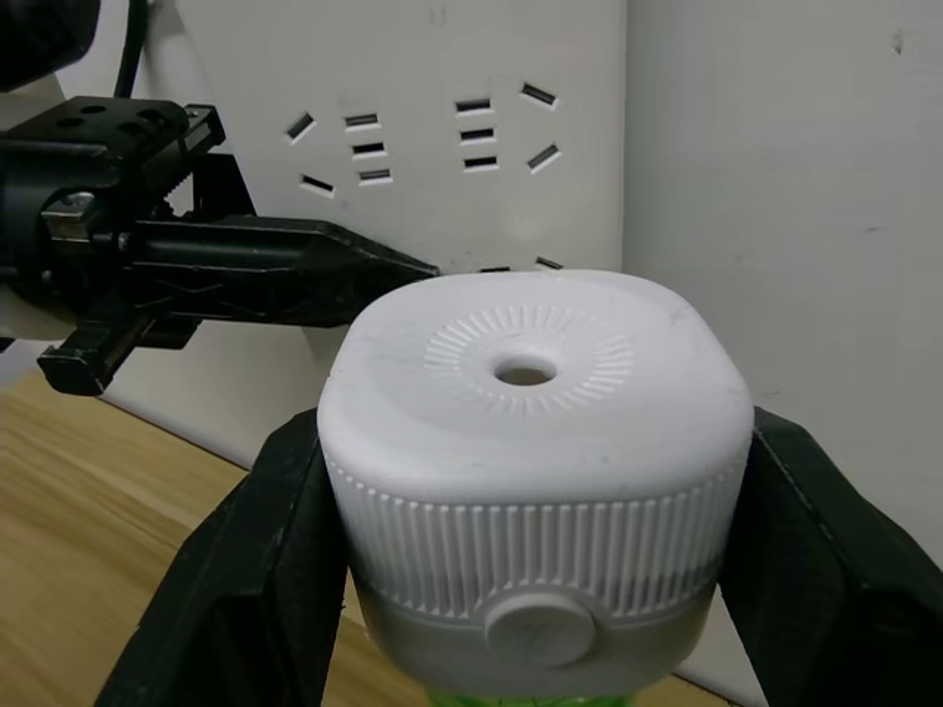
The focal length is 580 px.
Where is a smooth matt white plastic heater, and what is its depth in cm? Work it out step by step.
Position in the image: (535, 433)
Endpoints: (333, 483), (738, 483)
Size in the image = 738 − 333 = 405 px
Physical size ≈ 4.9 cm
Distance from the camera = focal length × physical size ÷ size in the image = 580 × 4.9 ÷ 405 = 7.0 cm
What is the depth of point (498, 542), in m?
0.063
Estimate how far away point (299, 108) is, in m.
0.124
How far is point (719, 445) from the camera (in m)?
0.065
